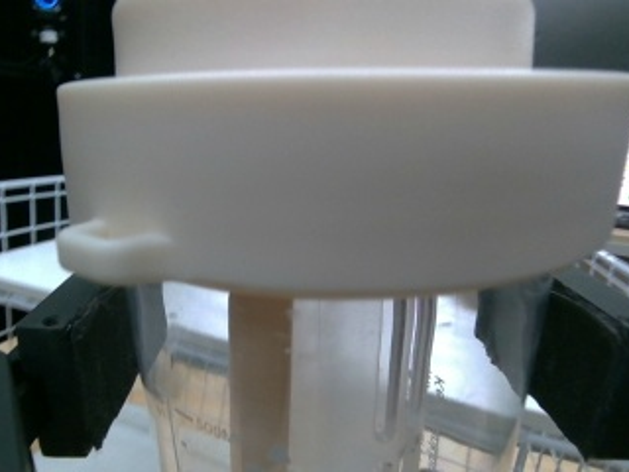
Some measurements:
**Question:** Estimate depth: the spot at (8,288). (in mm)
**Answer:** 251 mm

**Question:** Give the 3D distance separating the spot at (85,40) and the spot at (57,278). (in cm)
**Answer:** 130.2 cm

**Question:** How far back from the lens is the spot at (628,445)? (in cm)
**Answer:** 7.5 cm

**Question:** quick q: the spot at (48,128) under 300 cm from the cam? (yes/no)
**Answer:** Yes

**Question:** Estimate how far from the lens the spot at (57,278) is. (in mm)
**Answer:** 263 mm

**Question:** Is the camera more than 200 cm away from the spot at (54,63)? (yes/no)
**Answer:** No

